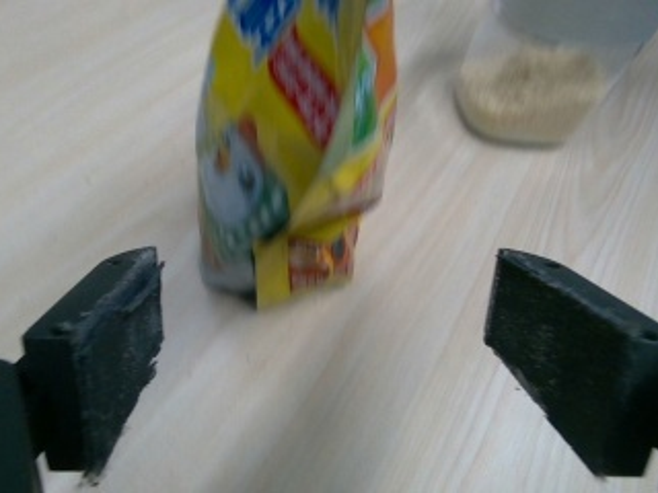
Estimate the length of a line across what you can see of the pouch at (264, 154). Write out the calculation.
True size: about 6.2 cm
Endpoints: (196, 154), (387, 154)
Size in pixels = 387 - 196 = 191 px
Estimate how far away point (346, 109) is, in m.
0.116
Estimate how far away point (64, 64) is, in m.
0.297
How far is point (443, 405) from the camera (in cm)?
17.9
